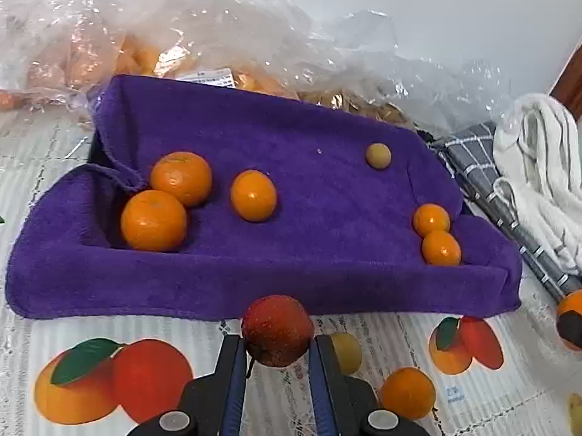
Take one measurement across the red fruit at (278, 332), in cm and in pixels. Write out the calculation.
Physical size ≈ 2.4 cm
Edges: (266, 297), (289, 364)
Size in pixels = √((289 - 266)² + (364 - 297)²) = 71 px
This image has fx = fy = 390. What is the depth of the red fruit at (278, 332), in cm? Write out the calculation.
Distance from the camera = focal length × physical size / size in pixels = 390 × 2.4 / 71 = 13.2 cm
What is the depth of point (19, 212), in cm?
21.7
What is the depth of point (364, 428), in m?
0.073
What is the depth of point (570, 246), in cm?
35.4
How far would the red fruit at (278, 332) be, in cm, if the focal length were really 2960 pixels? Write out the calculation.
Distance from the camera = focal length × physical size / size in pixels = 2960 × 2.4 / 71 = 100.1 cm
